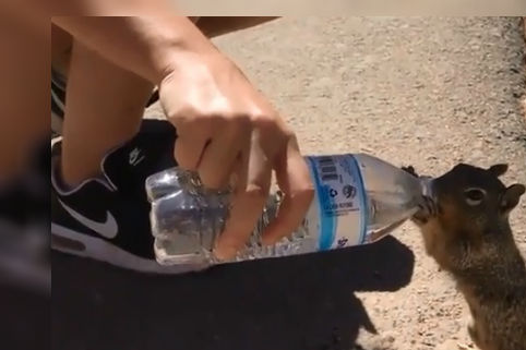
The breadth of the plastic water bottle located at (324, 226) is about seven centimetres.
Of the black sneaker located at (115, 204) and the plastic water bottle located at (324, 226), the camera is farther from the black sneaker.
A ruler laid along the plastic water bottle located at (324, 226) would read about twenty centimetres.
